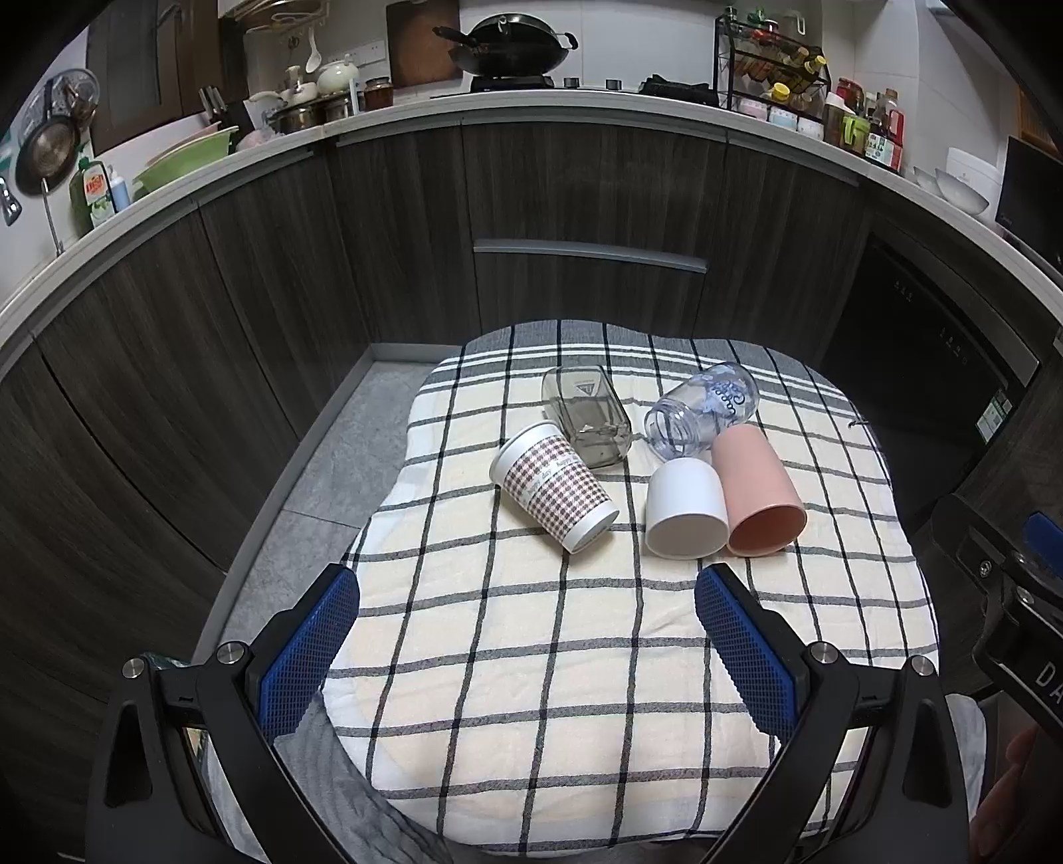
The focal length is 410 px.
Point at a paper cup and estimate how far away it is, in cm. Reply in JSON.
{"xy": [537, 466], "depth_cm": 31.2}
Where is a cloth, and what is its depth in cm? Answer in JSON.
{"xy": [533, 700], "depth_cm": 24.9}
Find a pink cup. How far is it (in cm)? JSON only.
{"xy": [755, 493], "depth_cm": 28.4}
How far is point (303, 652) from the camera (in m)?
0.072
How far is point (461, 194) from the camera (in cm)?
83.9
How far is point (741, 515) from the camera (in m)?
0.282
